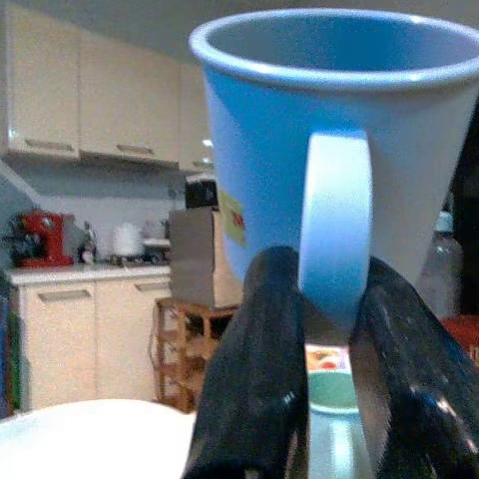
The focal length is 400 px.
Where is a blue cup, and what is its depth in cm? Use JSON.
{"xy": [340, 109], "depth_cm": 9.0}
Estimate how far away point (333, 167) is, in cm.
7.8
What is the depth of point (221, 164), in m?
0.12
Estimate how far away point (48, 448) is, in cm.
27.3
